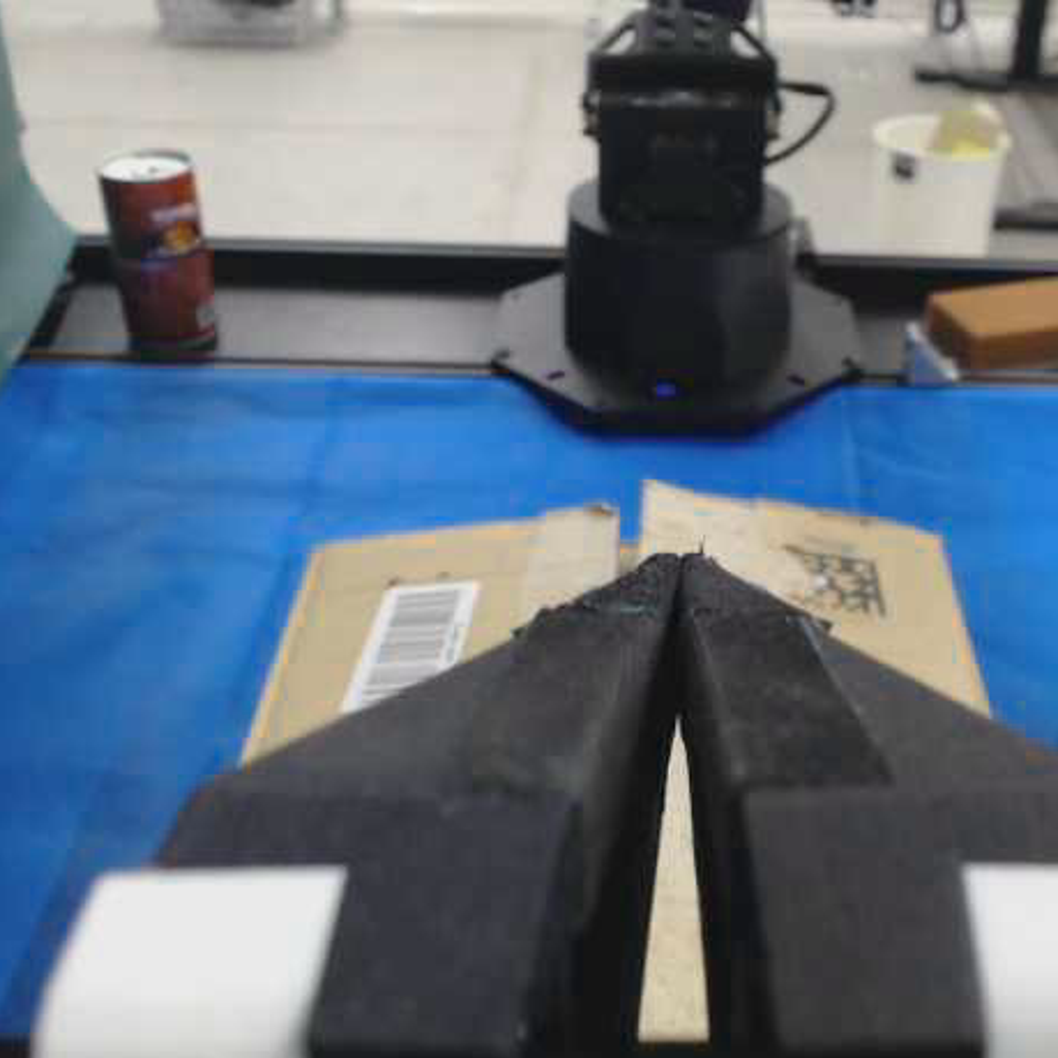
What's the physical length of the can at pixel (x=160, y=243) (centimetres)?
11.5 centimetres
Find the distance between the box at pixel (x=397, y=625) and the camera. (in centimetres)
43.4 centimetres
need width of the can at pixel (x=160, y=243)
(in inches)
2.0 inches
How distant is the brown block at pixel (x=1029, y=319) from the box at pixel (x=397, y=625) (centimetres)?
50.5 centimetres
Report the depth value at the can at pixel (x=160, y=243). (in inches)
32.0 inches
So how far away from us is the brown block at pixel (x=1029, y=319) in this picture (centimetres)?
82.4 centimetres
